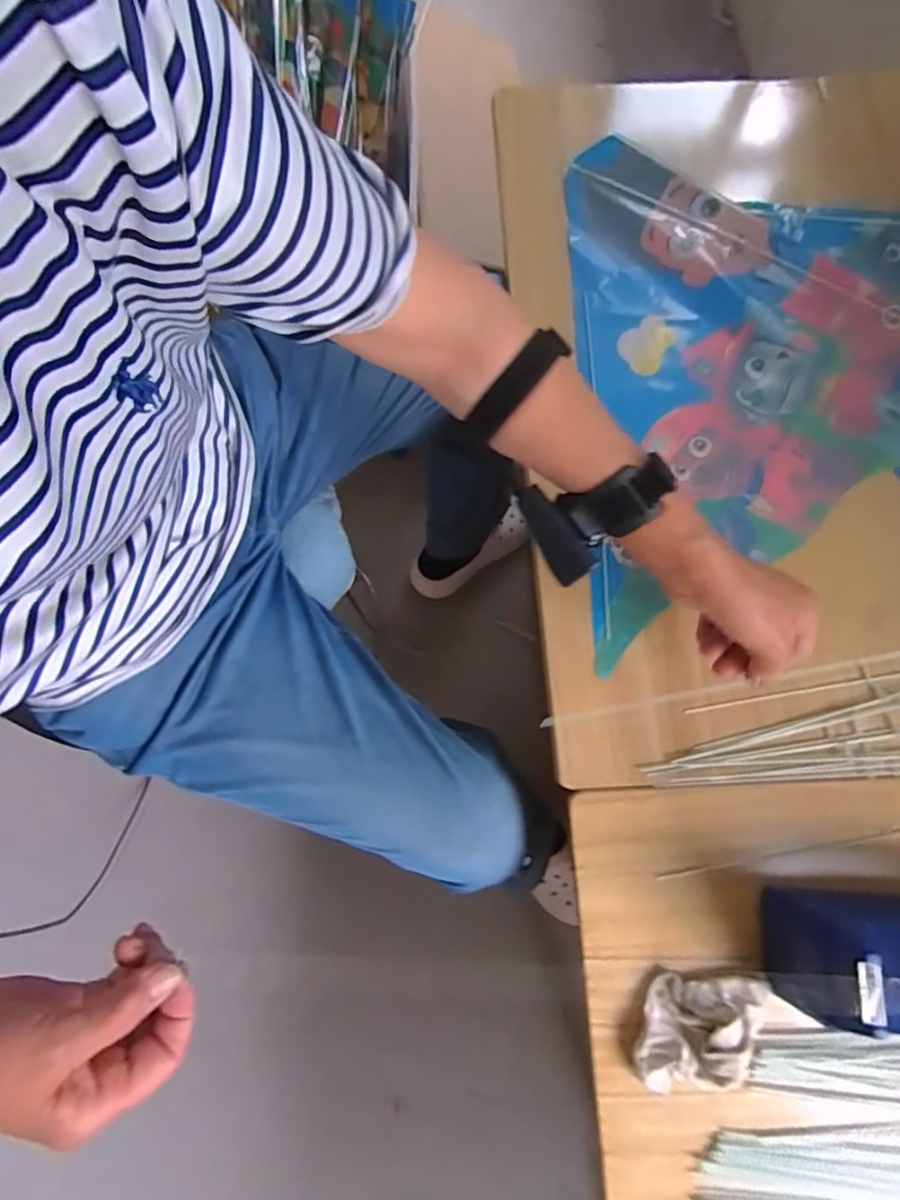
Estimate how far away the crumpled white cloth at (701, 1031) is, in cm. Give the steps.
Endpoints: (641, 1025), (763, 1025)
Actual size ≈ 8.4 cm
Apparent size = 763 − 641 = 122 px
Focal length ≈ 550 px
Depth = focal length × actual size ÷ apparent size = 550 × 8.4 ÷ 122 = 37.9 cm
